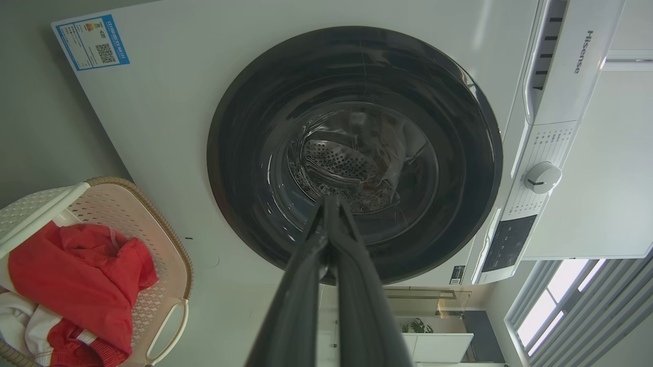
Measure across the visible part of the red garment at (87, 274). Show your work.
Physical size: about 14.8 cm
Endpoints: (62, 316), (114, 232)
Size in the image = sqrt((114 - 62)^2 + (316 - 232)^2) = 99 px
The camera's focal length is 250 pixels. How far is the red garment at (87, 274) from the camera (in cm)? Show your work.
Distance = focal length * physical size / size in the image = 250 * 14.8 / 99 = 37.4 cm
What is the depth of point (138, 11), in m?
0.335
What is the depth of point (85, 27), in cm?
34.4
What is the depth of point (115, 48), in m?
0.358
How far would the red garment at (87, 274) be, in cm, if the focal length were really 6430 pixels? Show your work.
Distance = focal length * physical size / size in the image = 6430 * 14.8 / 99 = 961.3 cm
